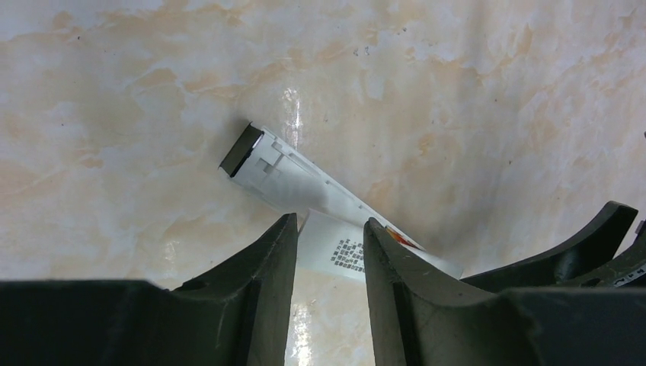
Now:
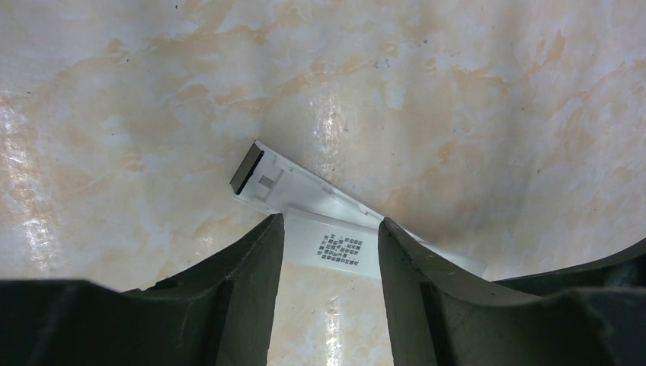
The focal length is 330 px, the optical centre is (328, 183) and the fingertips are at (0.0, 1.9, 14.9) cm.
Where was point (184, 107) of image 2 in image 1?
[149, 93]
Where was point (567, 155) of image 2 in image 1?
[535, 146]
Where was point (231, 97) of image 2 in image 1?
[203, 83]
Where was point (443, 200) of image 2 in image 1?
[423, 192]
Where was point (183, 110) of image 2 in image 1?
[148, 98]
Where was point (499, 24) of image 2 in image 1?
[473, 14]
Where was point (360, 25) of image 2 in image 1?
[339, 9]
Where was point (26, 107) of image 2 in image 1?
out of view
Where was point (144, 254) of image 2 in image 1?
[104, 261]
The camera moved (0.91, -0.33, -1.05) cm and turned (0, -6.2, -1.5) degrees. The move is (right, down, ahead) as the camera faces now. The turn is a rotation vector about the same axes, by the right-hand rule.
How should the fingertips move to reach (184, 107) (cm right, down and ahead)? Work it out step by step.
Match in image 1: (149, 93)
Lens distortion: small
With the camera's turn undone = (149, 93) rotated by (0, 6.2, 1.5) degrees = (195, 94)
Disparity in y = 94 - 107 = -13 px
Pixels from centre = 94 - 183 = -89 px
Depth = (focal length · move down - pixels from centre · move ahead) / disparity = (330 · (-0.33) - (-89) · (-1.05)) / (-13) = (-108.9 - 93.45) / (-13) = -202.35 / (-13) = 15.6 cm
Right of the camera = (x - centre x) · depth / focal length = (184 - 328) · 15.6 / 330 = -6.8 cm
Down from the camera = (y - centre y) · depth / focal length = (107 - 183) · 15.6 / 330 = -3.6 cm
Offset = (right, down, depth) - fingertips = (-6.8, -3.6, 15.6) - (0.0, 1.9, 14.9) = (-6.8, -5.5, 0.7) cm
Between the fingers? no
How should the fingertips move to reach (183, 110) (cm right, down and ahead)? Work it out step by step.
Match in image 1: (148, 98)
Lens distortion: small
With the camera's turn undone = (148, 98) rotated by (0, 6.2, 1.5) degrees = (194, 98)
Disparity in y = 98 - 110 = -12 px
Pixels from centre = 98 - 183 = -85 px
Depth = (focal length · move down - pixels from centre · move ahead) / disparity = (330 · (-0.33) - (-85) · (-1.05)) / (-12) = (-108.9 - 89.25) / (-12) = -198.15 / (-12) = 16.5 cm
Right of the camera = (x - centre x) · depth / focal length = (183 - 328) · 16.5 / 330 = -7.2 cm
Down from the camera = (y - centre y) · depth / focal length = (110 - 183) · 16.5 / 330 = -3.6 cm
Offset = (right, down, depth) - fingertips = (-7.2, -3.6, 16.5) - (0.0, 1.9, 14.9) = (-7.2, -5.5, 1.6) cm
Between the fingers? no
